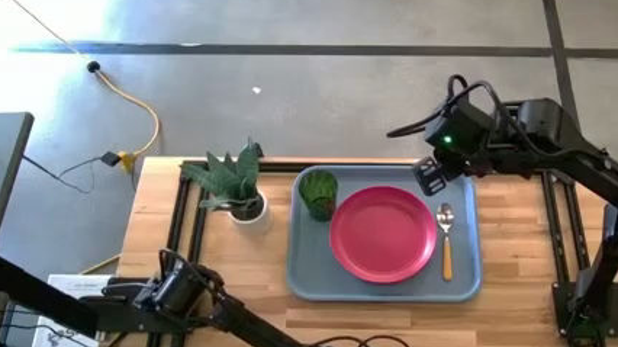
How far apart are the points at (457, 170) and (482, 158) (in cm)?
9.8
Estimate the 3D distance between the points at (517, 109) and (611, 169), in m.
0.145
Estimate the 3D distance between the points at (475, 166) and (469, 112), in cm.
10.8
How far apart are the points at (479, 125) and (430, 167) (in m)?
0.131
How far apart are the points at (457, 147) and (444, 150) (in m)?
0.134
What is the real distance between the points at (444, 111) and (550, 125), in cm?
13.3
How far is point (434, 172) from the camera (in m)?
0.706
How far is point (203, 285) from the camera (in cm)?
70.2
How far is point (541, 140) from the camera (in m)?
0.551
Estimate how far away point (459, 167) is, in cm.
72.9
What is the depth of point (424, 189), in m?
0.714
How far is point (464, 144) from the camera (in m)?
0.598
